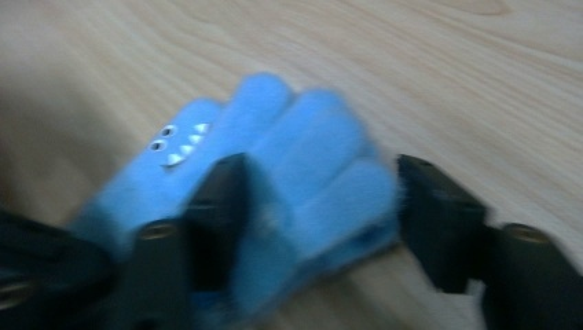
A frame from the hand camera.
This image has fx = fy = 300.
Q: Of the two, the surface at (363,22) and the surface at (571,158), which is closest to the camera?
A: The surface at (571,158)
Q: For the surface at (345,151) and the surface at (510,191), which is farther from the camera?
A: The surface at (510,191)
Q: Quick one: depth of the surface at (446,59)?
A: Approximately 0.131 m
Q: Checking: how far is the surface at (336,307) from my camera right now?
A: Approximately 0.099 m
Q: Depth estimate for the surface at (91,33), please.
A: Approximately 0.162 m
